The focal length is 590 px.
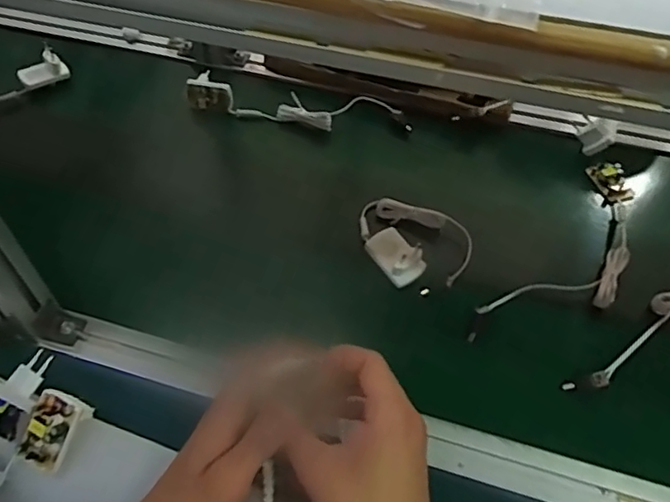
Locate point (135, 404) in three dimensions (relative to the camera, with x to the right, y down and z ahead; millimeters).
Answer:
(-183, 139, 558)

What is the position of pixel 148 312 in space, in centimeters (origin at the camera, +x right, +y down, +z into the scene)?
(-33.1, 10.7, 106.3)

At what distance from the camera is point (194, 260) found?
107.4cm

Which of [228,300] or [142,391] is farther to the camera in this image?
[228,300]

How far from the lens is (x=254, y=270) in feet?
3.641

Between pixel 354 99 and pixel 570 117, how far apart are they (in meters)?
0.267

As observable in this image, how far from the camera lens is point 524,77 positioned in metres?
0.255

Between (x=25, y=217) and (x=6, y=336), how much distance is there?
0.415 m

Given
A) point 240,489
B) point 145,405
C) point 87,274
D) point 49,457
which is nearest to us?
point 240,489

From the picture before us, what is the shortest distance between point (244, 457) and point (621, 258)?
1.437ft

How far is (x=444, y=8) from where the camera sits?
0.222m

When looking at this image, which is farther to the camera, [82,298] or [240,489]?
[82,298]

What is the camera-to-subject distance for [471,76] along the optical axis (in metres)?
0.257

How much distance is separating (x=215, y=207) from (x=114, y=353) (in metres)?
0.519

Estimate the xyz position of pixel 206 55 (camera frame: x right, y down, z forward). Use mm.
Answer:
(-177, -270, 792)

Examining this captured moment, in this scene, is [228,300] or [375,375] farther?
[228,300]

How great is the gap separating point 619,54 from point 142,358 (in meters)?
0.507

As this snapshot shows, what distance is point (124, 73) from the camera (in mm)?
1181

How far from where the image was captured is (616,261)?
24.21 inches

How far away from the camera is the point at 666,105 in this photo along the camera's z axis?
0.789 ft

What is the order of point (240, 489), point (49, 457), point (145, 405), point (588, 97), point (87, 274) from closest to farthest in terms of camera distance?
point (588, 97)
point (240, 489)
point (49, 457)
point (145, 405)
point (87, 274)

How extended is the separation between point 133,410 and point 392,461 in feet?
0.917

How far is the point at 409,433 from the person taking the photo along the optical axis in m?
0.393
